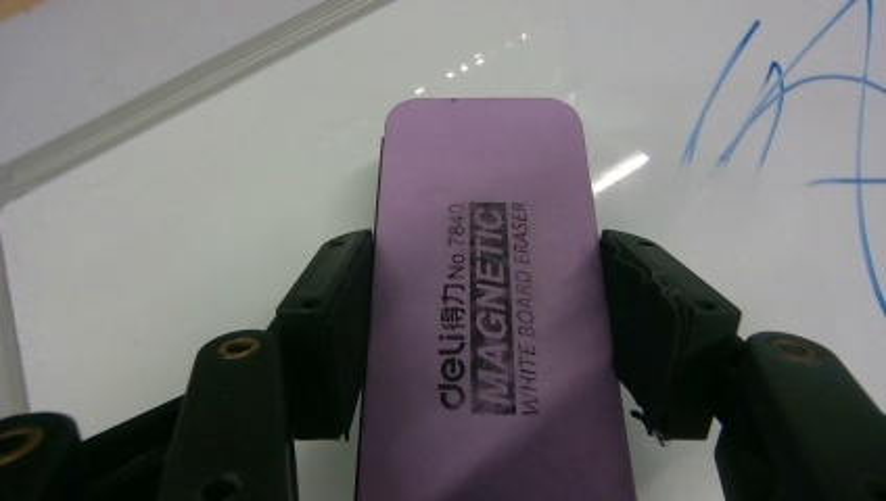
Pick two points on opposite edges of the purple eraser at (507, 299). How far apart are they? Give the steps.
Actual size ≈ 4.4 cm
Endpoints: (375, 299), (604, 299)
Size in pixels = 604 - 375 = 229 px
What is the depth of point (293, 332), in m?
0.069
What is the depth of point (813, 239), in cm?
12.4
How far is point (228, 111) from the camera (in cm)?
16.8
